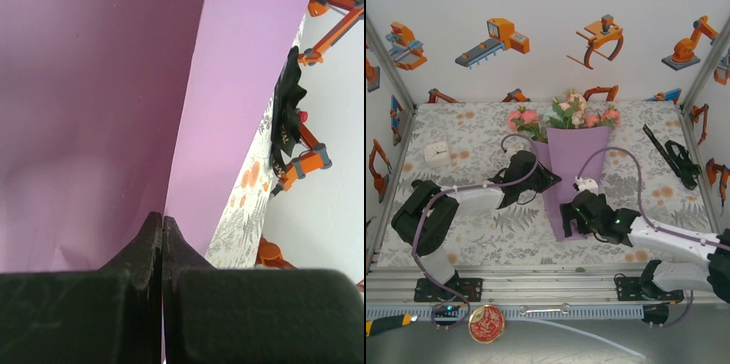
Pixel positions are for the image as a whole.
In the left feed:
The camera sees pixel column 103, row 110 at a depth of 18 cm.
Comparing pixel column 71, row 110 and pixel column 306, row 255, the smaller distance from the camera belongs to pixel column 71, row 110.
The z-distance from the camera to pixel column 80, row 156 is 18 cm.
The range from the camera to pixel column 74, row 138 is 17 cm.
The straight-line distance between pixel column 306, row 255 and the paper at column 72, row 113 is 64 cm.
